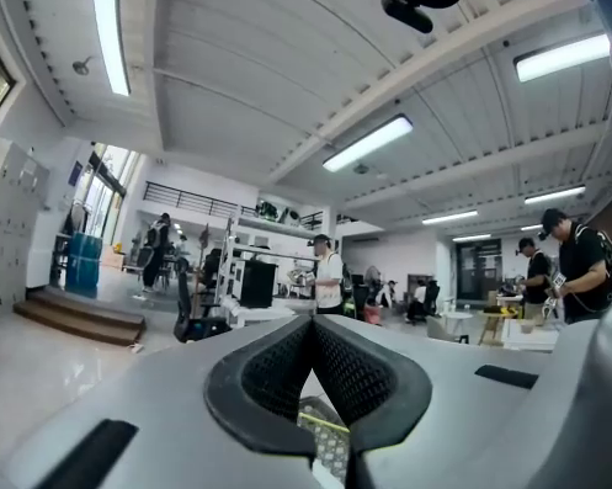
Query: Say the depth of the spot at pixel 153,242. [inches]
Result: 120.3 inches.
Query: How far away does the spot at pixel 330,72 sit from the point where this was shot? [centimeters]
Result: 118.3 centimeters.
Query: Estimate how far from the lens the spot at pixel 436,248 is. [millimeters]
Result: 4514 millimeters.
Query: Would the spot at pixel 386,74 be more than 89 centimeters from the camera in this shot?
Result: Yes.
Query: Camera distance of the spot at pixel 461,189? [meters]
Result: 2.798 meters.
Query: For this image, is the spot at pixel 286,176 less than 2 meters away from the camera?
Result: No.
